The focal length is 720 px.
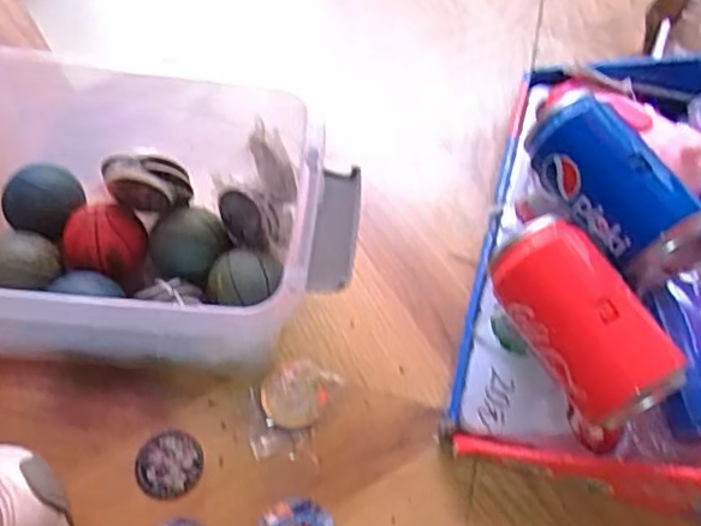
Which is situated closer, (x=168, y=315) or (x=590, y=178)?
(x=168, y=315)

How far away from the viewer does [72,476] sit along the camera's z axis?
1.605 feet

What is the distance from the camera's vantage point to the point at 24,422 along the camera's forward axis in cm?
50.9

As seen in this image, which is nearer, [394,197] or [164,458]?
[164,458]

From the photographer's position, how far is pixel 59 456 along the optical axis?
49.4cm

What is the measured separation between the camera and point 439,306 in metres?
0.552

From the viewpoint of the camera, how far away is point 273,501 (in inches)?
19.17

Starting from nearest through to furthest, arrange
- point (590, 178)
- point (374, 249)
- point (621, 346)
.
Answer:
point (621, 346), point (590, 178), point (374, 249)

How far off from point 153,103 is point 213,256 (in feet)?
0.545

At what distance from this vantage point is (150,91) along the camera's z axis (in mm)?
601

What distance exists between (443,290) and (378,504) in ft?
0.551

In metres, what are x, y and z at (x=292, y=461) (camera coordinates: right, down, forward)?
(-0.040, 0.137, 0.498)

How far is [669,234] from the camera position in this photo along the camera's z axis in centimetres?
43.4

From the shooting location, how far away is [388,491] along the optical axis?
49.5 cm

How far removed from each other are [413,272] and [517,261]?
0.152 metres

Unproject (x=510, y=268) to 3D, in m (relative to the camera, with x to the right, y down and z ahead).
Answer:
(0.095, 0.003, 0.427)

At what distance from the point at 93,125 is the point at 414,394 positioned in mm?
349

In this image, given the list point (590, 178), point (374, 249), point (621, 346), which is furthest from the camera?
point (374, 249)

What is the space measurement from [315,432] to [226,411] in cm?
6.5

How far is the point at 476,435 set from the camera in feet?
1.570

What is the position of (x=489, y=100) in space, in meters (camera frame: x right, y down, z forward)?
(0.126, -0.147, 0.652)

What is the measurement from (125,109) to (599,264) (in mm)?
405
